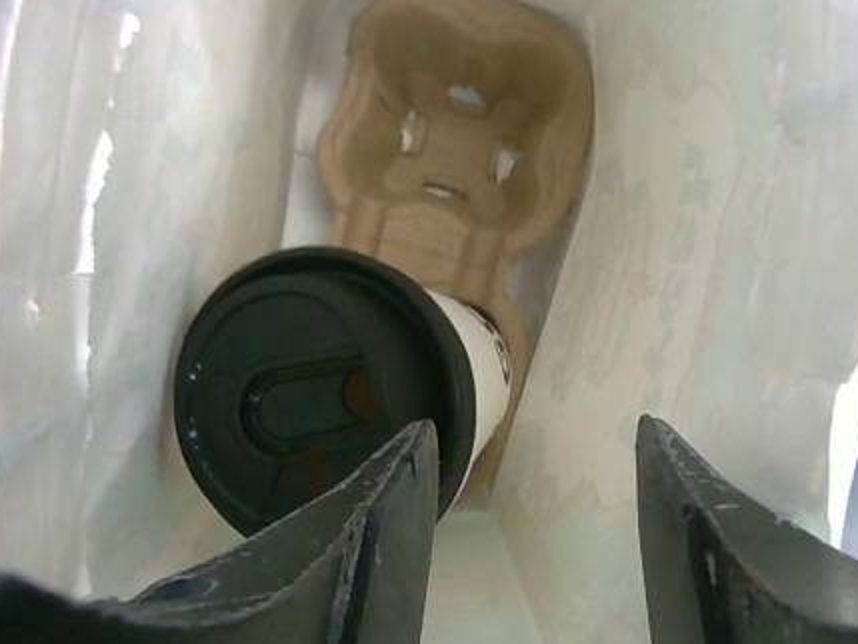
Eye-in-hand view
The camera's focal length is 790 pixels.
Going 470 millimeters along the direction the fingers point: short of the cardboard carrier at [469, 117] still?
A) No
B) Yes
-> A
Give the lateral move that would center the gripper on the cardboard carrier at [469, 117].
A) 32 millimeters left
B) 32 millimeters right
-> A
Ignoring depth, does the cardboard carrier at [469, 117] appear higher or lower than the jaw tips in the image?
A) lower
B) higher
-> B
